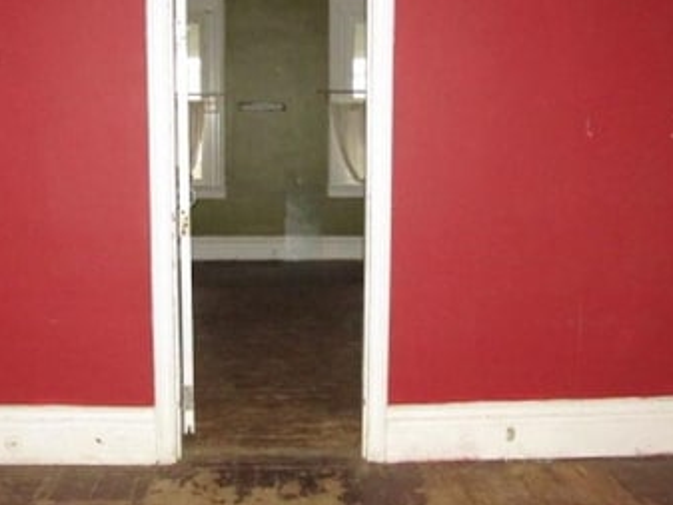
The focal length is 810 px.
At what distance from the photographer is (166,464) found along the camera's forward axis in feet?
10.9

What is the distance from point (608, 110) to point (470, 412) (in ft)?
4.46

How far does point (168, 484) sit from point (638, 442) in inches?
78.0

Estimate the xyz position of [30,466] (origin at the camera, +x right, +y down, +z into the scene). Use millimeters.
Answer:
(-1260, 880, 3288)

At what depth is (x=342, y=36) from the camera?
8.41 m

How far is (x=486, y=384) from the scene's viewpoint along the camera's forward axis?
11.3 ft

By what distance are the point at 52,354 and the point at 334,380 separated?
172 centimetres

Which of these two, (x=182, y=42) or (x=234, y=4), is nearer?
(x=182, y=42)

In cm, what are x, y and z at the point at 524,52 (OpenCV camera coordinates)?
(75, -80, 329)

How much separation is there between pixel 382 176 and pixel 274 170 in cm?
535

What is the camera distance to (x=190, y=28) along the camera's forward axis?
8.19 metres

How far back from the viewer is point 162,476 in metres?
3.24

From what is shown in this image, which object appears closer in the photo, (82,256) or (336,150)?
(82,256)

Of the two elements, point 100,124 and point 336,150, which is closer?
point 100,124

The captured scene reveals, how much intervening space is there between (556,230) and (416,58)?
91 centimetres

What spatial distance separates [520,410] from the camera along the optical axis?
3459 millimetres

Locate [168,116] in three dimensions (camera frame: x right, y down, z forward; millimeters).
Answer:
(-668, -539, 3199)

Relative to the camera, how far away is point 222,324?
5.82m

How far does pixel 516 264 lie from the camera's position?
134 inches

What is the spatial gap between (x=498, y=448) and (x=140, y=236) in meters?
1.73

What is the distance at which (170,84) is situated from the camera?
3206mm
